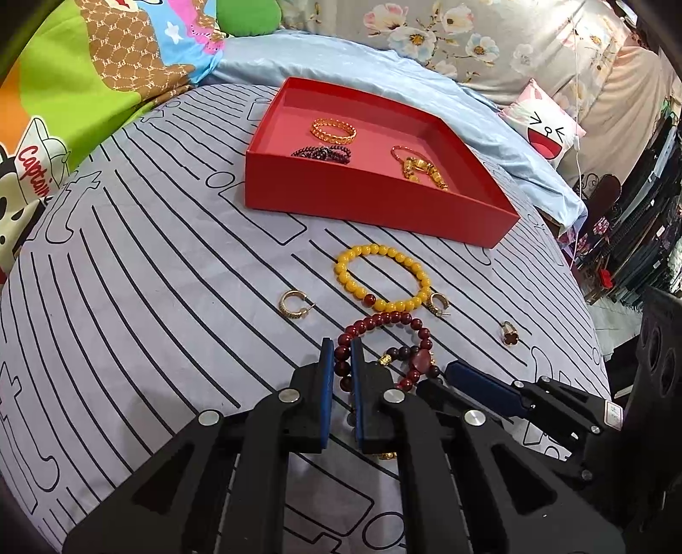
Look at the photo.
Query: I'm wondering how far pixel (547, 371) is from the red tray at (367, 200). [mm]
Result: 223 millimeters
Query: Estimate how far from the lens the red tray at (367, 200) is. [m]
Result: 0.183 meters
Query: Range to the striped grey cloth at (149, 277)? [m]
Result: 0.132 meters
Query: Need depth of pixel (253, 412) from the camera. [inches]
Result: 2.7 inches
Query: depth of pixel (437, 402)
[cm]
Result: 11.9 centimeters
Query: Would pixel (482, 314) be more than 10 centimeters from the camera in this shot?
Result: yes
